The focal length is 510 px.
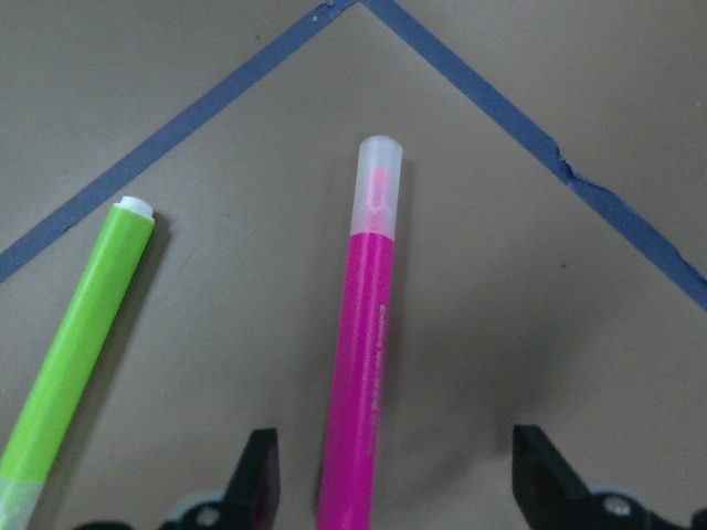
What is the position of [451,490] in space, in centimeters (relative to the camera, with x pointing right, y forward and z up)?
(3.0, 15.9, -7.0)

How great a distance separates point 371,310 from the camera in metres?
0.162

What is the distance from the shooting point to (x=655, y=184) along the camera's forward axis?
177 millimetres

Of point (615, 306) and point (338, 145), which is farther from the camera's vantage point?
point (338, 145)

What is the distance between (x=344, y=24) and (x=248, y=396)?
0.147 meters

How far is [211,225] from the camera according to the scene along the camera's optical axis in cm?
18.7

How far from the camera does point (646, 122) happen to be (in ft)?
0.601

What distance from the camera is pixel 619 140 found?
0.598 ft

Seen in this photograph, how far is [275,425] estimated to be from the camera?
0.168 metres

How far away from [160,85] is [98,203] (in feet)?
0.174

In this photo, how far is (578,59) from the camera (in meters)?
0.191

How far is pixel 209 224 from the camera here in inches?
7.37

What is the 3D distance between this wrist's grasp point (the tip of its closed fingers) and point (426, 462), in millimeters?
11

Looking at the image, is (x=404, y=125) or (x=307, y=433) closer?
(x=307, y=433)

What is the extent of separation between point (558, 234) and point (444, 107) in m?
0.062

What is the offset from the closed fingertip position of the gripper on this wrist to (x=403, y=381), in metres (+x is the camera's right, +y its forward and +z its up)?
(0.004, 0.008, 0.020)

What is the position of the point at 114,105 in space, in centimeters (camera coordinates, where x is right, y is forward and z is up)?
(-9.5, 20.3, 6.4)

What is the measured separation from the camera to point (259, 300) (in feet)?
0.586

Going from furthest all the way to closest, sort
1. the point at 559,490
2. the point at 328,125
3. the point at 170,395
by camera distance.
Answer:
the point at 328,125 → the point at 170,395 → the point at 559,490

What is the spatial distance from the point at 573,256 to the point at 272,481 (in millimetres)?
120

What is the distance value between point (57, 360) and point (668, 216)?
0.682ft

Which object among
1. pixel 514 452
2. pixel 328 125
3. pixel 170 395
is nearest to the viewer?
pixel 514 452

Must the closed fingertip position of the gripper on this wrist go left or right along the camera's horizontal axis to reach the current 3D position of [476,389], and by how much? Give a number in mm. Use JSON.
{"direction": "right", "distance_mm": 27}

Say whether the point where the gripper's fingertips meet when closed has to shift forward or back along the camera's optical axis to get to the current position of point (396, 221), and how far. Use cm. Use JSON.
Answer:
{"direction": "forward", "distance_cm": 2.1}

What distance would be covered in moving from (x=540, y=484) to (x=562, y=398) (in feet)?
0.141

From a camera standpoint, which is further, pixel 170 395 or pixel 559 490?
pixel 170 395

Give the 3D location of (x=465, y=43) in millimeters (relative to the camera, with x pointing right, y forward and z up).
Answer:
(42, 197, 86)
